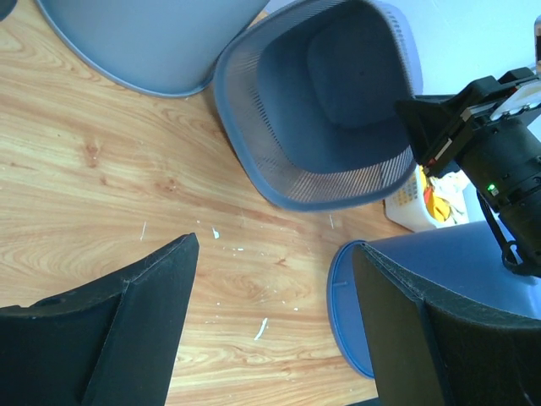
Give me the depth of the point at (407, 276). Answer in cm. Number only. 10.2
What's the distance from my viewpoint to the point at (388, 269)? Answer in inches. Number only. 4.2
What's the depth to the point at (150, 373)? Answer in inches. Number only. 3.8
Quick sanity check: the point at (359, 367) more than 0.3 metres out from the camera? yes
